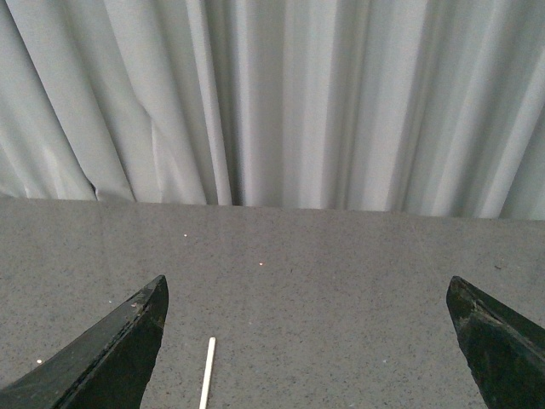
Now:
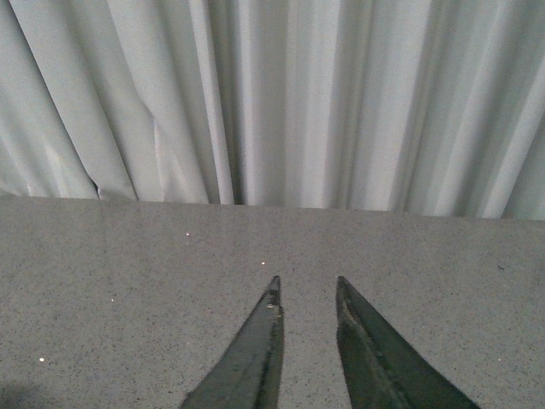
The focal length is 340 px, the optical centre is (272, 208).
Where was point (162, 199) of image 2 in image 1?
[159, 200]
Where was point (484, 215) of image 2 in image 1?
[481, 215]
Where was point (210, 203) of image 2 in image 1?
[208, 204]
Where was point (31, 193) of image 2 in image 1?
[28, 195]
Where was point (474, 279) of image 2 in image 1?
[471, 278]
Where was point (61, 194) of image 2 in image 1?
[59, 196]
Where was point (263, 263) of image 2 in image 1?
[261, 264]
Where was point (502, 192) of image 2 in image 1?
[499, 192]
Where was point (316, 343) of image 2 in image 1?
[314, 344]
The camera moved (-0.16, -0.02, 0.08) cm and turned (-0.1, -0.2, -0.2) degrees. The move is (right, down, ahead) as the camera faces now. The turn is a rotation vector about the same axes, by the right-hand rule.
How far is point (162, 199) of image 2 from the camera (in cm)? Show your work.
Match in image 1: (159, 200)
Lens distortion: small
With the camera's turn undone = (159, 200) rotated by (0.1, 0.2, 0.2) degrees = (160, 199)
Parallax in x = 160 - 162 = -2 px, too small to triangulate
Estimated depth ≈ 72.4 cm
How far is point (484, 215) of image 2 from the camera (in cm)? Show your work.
Match in image 1: (481, 215)
Lens distortion: small
With the camera's turn undone = (481, 215) rotated by (0.1, 0.2, 0.2) degrees = (483, 215)
Parallax in x = 483 - 484 = -1 px, too small to triangulate
Estimated depth ≈ 67.4 cm
